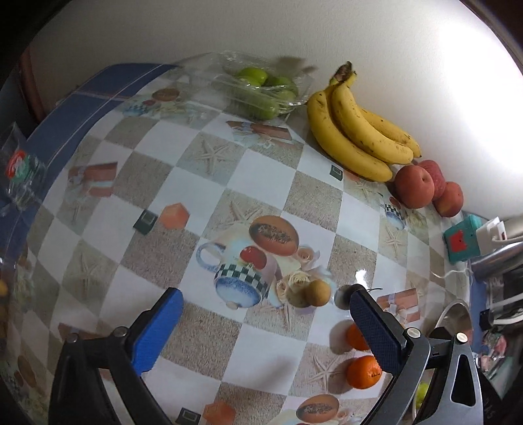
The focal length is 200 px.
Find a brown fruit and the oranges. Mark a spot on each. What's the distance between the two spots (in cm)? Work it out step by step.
Brown fruit: at (318, 291), depth ≈ 17.5 cm
Oranges: at (364, 372), depth ≈ 14.4 cm
Gap in the image plane ≈ 9.8 cm
Depth gap = 17.5 - 14.4 = 3.1 cm
Distance = √(gap in the image plane² + depth gap²) = √(9.8² + 3.1²) = 10.3 cm
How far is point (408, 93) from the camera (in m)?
0.23
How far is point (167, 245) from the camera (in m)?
0.18
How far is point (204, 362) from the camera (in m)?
0.15
